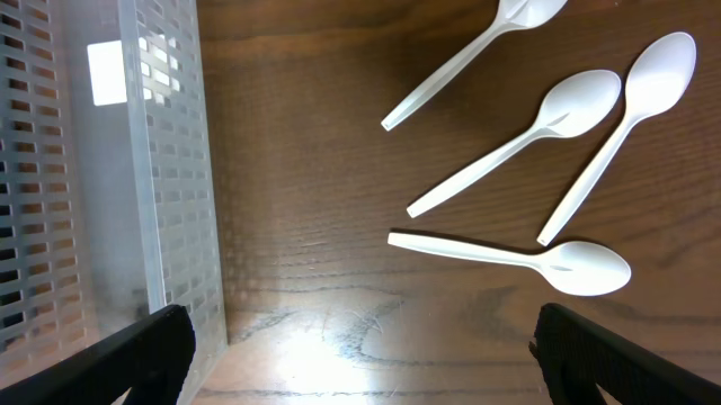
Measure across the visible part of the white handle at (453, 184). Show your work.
Physical size ≈ 10.2 cm
Edge pixels: (408, 213), (536, 133)
Size in pixels = √((536 − 408)² + (213 − 133)²) = 151 px
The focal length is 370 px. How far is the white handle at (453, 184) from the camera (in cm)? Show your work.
Distance = focal length × physical size ÷ size in pixels = 370 × 10.2 ÷ 151 = 25.0 cm
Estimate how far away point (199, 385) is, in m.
0.23
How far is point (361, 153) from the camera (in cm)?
25.8
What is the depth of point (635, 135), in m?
0.24
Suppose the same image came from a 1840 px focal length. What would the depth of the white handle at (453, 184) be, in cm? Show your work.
Distance = focal length × physical size ÷ size in pixels = 1840 × 10.2 ÷ 151 = 124.3 cm
